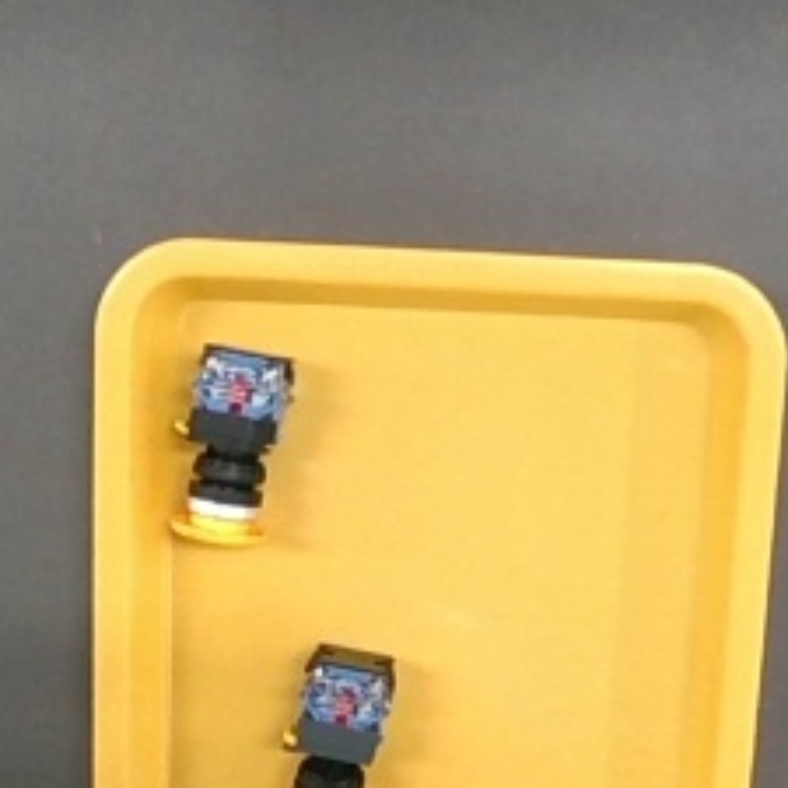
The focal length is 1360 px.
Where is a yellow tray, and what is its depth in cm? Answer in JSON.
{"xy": [520, 467], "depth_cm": 55.3}
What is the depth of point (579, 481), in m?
0.554
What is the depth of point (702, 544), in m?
0.555
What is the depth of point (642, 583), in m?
0.560
